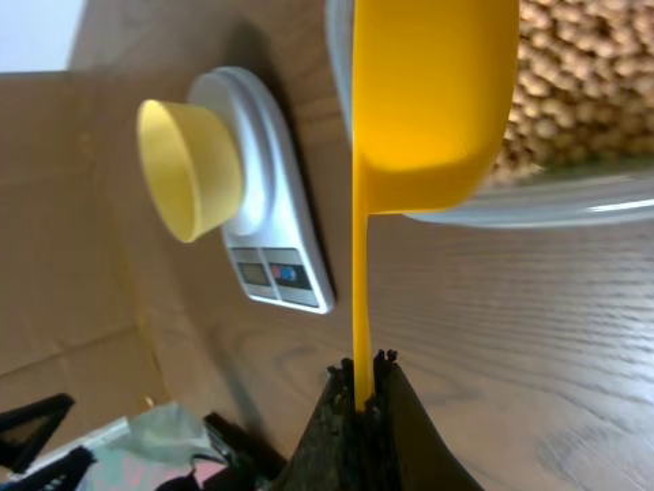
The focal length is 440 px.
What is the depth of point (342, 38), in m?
0.18
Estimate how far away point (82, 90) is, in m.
0.90
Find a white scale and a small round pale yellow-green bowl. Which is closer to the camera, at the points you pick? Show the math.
White scale: pixel (269, 236), depth ≈ 38.9 cm
Small round pale yellow-green bowl: pixel (192, 172), depth ≈ 32.0 cm
Depths: 32.0 < 38.9
Answer: small round pale yellow-green bowl
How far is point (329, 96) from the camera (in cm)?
31.0
